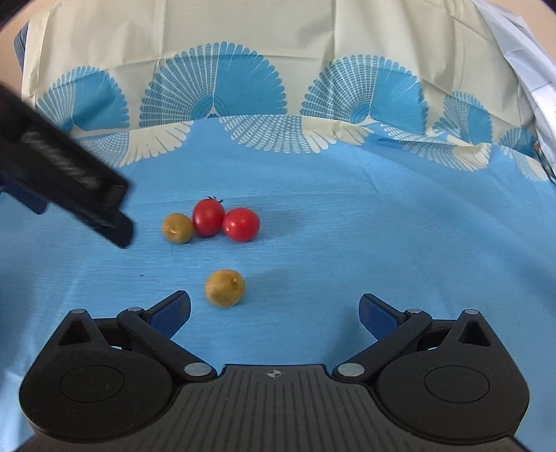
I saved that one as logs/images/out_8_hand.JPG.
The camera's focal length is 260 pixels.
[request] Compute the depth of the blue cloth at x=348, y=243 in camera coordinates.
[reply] 221 millimetres
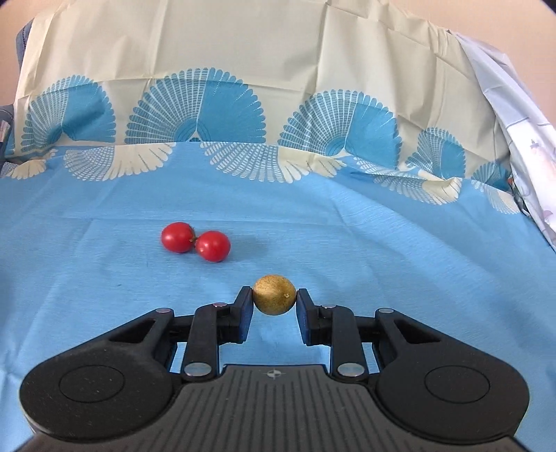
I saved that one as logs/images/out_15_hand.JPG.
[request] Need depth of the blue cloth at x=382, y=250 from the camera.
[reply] 281 millimetres
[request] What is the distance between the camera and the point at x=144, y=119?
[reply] 416 millimetres
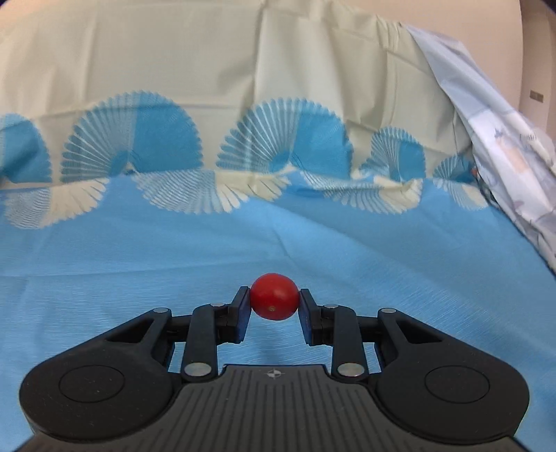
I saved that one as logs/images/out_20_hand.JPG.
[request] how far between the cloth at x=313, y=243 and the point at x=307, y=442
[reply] 268 millimetres
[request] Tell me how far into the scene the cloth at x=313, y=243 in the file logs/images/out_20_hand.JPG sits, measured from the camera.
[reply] 299 millimetres
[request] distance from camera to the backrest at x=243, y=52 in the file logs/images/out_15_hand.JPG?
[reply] 407 millimetres
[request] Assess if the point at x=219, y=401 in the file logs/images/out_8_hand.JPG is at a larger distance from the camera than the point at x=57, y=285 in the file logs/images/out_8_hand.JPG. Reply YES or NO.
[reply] NO
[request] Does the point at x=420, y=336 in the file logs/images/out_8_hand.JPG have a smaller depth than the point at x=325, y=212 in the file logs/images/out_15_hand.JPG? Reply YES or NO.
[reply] YES
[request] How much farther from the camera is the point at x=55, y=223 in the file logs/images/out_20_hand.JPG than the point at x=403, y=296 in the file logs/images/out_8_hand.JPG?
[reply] 108 millimetres
